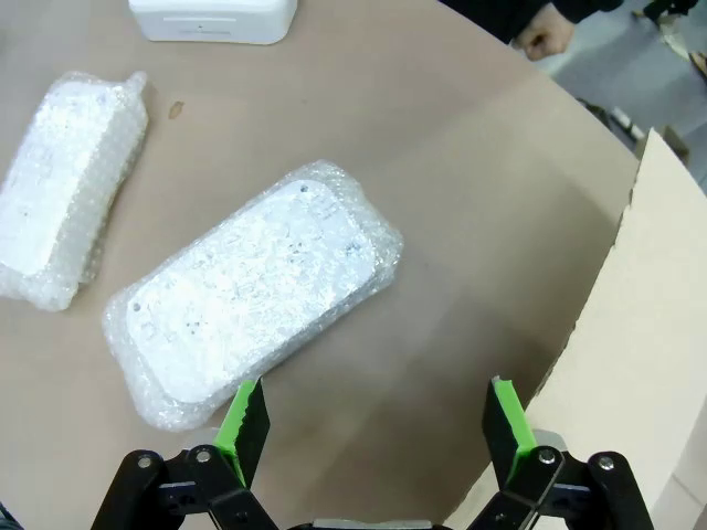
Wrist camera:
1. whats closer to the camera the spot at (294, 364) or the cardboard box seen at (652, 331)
That's the cardboard box seen at (652, 331).
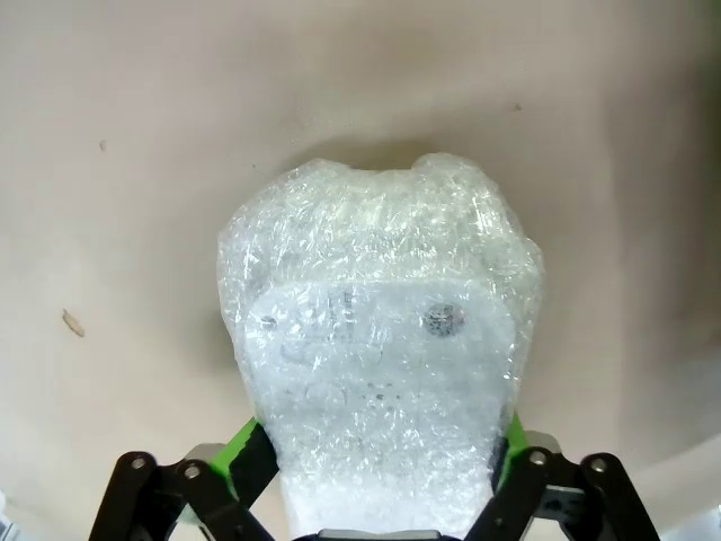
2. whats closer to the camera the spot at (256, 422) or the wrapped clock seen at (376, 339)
That's the wrapped clock seen at (376, 339).
